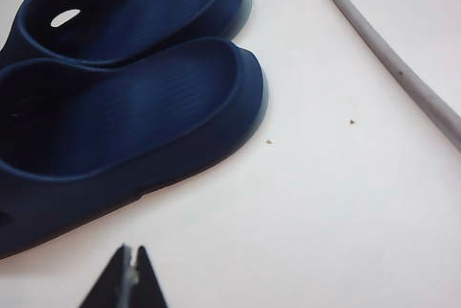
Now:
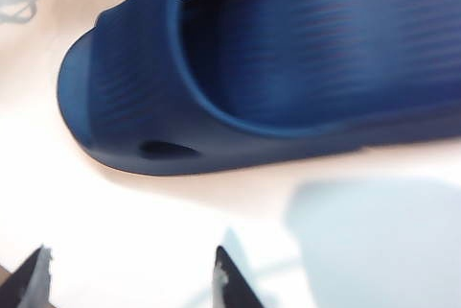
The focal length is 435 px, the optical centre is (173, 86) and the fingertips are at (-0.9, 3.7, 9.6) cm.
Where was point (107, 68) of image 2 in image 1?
out of view
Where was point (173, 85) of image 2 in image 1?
out of view
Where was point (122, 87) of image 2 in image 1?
out of view
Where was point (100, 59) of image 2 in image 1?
out of view
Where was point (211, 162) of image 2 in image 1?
[23, 228]
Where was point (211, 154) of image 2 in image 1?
[17, 214]
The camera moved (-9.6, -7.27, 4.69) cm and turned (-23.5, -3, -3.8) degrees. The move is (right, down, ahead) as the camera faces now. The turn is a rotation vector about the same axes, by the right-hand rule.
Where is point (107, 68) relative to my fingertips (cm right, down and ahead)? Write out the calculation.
In image 1: out of view, so can't triangulate
Depth by eye ~ 25.3 cm
Right of the camera = (x - centre x) * depth / focal length = (107 - 173) * 25.3 / 435 = -3.8 cm
Down from the camera = (y - centre y) * depth / focal length = (68 - 86) * 25.3 / 435 = -1.0 cm
From the fingertips = (right, down, depth) - fingertips = (-3.8, -1.0, 25.3) - (-0.9, 3.7, 9.6) = (-2.9, -4.7, 15.7) cm
Would closing now pinch that exact spot? no
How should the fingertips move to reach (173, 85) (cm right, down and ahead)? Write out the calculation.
In image 1: out of view, so can't triangulate
Depth by eye ~ 19.9 cm
Right of the camera = (x - centre x) * depth / focal length = (173 - 173) * 19.9 / 435 = 0.0 cm
Down from the camera = (y - centre y) * depth / focal length = (85 - 86) * 19.9 / 435 = 0.0 cm
From the fingertips = (right, down, depth) - fingertips = (0.0, 0.0, 19.9) - (-0.9, 3.7, 9.6) = (0.9, -3.7, 10.3) cm
Would closing now pinch that exact spot? no
